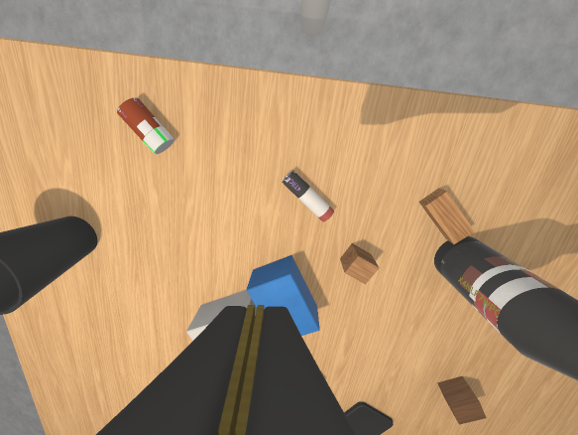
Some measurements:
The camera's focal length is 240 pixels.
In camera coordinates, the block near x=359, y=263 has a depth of 26.9 cm.
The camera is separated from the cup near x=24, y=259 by 21.5 cm.
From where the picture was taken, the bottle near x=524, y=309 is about 18.8 cm away.
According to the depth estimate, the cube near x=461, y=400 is 33.6 cm from the camera.
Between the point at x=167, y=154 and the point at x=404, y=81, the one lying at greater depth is the point at x=404, y=81.
